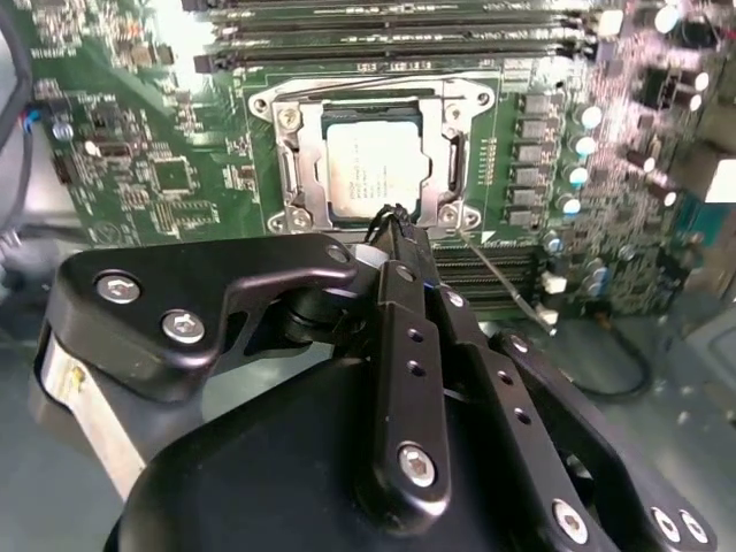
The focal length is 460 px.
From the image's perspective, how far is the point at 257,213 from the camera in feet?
0.722

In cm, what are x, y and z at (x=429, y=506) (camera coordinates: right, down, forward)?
(0.8, 3.1, 6.0)

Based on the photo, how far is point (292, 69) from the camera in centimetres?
18.5

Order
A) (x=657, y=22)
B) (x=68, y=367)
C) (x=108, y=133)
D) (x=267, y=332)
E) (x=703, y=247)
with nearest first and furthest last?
1. (x=68, y=367)
2. (x=267, y=332)
3. (x=657, y=22)
4. (x=108, y=133)
5. (x=703, y=247)

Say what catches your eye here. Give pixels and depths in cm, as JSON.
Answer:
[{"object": "cpu", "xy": [374, 173], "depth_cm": 20.2}]

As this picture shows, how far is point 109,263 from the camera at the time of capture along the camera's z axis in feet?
0.256

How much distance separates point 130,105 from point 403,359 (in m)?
0.176

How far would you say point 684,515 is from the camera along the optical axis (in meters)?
0.084

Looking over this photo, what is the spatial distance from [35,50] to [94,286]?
16.9 cm

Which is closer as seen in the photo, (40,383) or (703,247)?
(40,383)

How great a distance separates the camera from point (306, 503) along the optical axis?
61mm

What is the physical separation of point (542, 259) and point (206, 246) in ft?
0.572

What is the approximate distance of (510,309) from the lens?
25.1 centimetres

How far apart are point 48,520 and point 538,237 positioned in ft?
0.778

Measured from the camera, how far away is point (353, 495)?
0.065 meters

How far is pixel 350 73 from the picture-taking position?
0.185 metres

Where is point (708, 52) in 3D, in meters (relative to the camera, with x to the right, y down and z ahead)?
(0.139, -0.089, 0.183)

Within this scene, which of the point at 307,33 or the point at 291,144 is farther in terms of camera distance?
the point at 291,144
